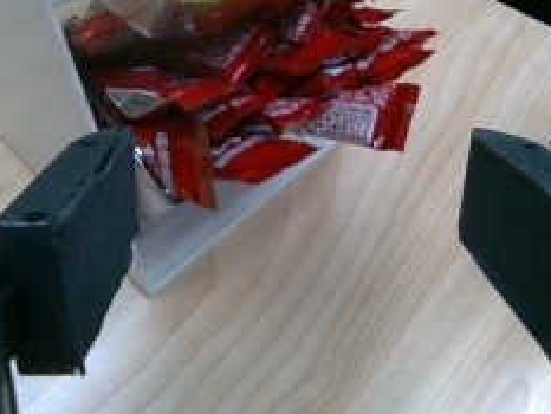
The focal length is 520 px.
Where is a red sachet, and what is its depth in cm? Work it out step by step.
Position in the image: (171, 138)
Edges: (170, 119), (177, 194)
Apparent size = sqrt((177 - 170)^2 + (194 - 119)^2) = 75 px
Real size ≈ 2.3 cm
Depth = focal length * real size / apparent size = 520 * 2.3 / 75 = 15.9 cm
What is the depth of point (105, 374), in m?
0.195
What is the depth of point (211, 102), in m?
0.159
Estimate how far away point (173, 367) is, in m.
0.199
